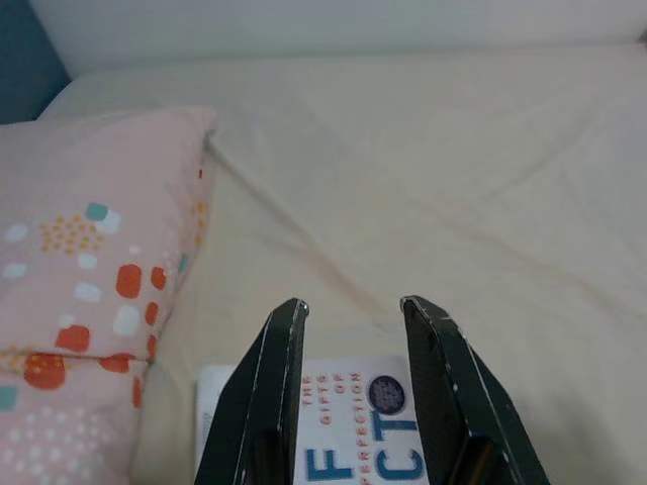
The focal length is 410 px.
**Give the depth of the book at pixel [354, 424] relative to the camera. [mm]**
374 mm.

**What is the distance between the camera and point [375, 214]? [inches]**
23 in.

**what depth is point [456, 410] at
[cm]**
7 cm.

